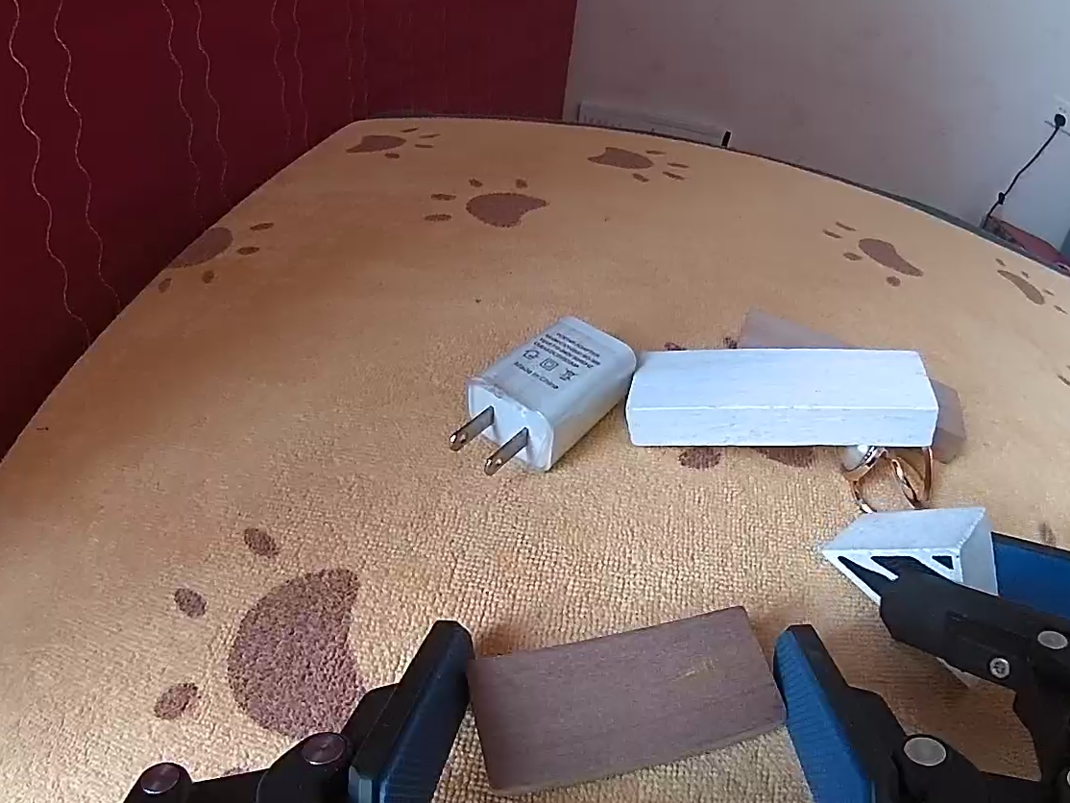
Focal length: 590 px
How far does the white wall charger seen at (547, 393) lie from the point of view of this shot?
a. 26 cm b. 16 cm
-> b. 16 cm
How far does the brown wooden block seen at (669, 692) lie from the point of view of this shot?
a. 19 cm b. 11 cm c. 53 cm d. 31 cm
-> b. 11 cm
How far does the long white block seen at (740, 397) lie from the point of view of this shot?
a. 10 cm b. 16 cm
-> b. 16 cm
